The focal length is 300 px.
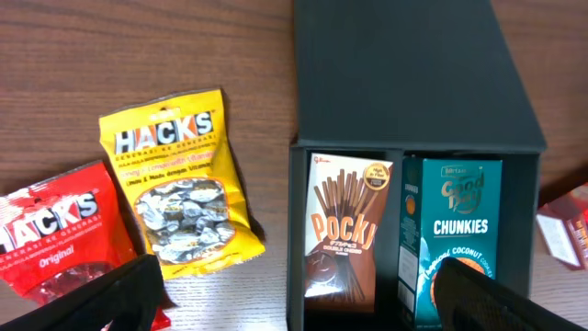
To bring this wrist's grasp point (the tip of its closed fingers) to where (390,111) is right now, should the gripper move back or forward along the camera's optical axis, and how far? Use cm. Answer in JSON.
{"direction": "forward", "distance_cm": 13.7}

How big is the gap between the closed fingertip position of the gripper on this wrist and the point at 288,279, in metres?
0.221

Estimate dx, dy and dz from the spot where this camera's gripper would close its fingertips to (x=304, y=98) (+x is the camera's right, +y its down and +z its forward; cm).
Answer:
(0.7, -8.4, 13.2)

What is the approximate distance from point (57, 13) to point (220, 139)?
0.186m

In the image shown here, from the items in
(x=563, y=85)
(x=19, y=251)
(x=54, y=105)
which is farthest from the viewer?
(x=563, y=85)

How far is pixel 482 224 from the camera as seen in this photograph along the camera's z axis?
272 mm

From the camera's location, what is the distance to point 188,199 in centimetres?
26.4

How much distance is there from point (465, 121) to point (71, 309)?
259 mm

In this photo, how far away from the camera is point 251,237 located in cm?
28.0

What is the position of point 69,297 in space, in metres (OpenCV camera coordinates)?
(-0.050, 0.029, 0.065)

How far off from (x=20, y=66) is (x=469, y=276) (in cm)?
36.9

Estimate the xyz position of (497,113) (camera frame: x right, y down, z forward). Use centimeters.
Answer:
(16.4, -4.2, 24.1)

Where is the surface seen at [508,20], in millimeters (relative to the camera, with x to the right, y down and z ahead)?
(222, -152, 309)

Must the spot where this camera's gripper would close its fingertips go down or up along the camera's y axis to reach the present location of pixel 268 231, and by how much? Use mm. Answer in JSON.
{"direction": "down", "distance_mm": 32}

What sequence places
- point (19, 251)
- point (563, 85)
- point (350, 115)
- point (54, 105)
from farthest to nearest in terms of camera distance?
point (563, 85) → point (54, 105) → point (19, 251) → point (350, 115)

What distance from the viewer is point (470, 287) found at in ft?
0.249

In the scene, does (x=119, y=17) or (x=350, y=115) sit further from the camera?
(x=119, y=17)

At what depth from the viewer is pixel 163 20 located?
276mm

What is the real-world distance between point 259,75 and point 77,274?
23.6cm

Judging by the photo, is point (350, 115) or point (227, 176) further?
point (227, 176)

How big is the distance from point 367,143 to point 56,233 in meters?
0.272

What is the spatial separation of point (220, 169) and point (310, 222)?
0.309 feet

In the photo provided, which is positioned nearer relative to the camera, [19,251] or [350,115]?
[350,115]

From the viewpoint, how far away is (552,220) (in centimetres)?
30.5

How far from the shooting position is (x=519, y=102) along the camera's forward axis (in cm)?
24.6

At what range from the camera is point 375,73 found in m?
0.244

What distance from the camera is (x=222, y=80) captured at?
0.935 ft
